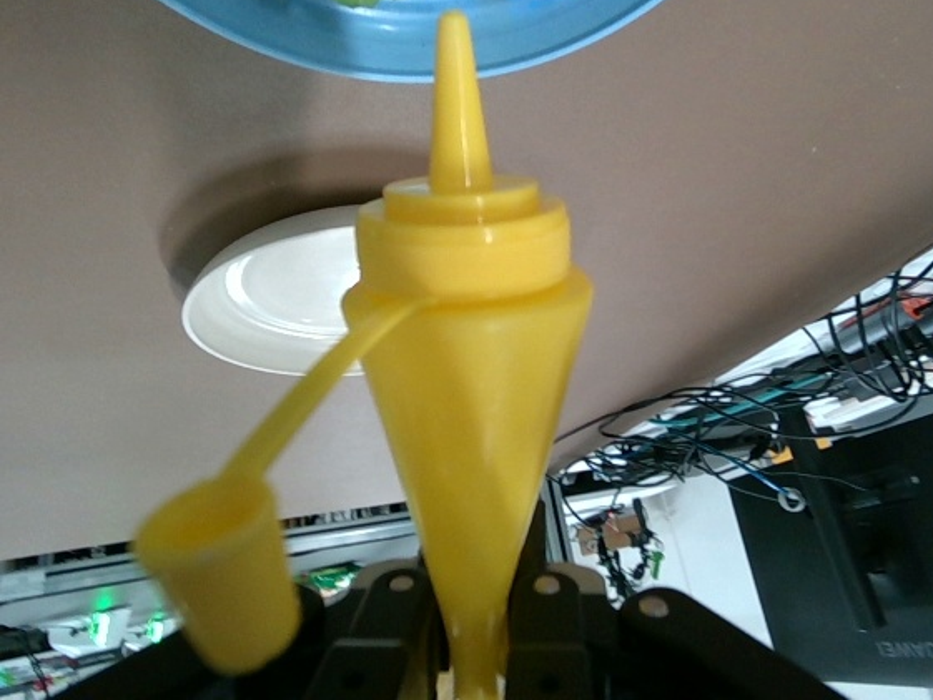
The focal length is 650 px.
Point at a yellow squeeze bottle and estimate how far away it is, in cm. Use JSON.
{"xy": [463, 243], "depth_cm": 9.3}
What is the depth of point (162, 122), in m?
0.25
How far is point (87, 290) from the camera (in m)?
0.34
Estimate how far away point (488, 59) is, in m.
0.23
